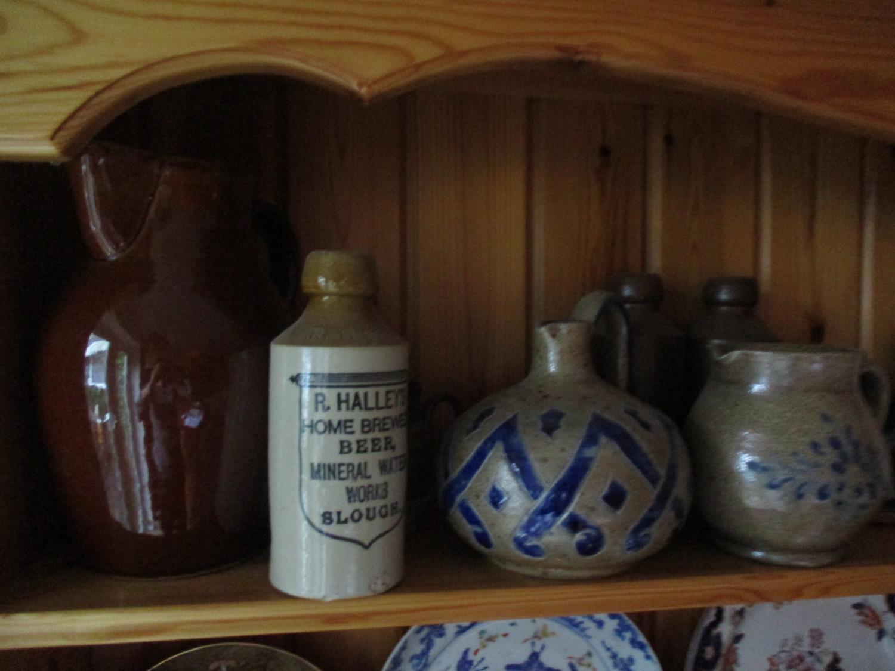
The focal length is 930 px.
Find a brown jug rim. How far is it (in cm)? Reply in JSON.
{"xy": [166, 157], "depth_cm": 56.2}
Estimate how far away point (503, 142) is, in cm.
74.8
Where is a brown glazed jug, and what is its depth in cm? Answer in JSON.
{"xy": [159, 365], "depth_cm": 53.7}
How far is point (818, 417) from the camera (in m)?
0.584
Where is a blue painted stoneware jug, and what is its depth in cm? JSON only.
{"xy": [565, 463], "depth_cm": 55.0}
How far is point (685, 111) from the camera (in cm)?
78.3
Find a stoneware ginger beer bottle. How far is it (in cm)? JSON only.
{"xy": [336, 436], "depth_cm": 53.2}
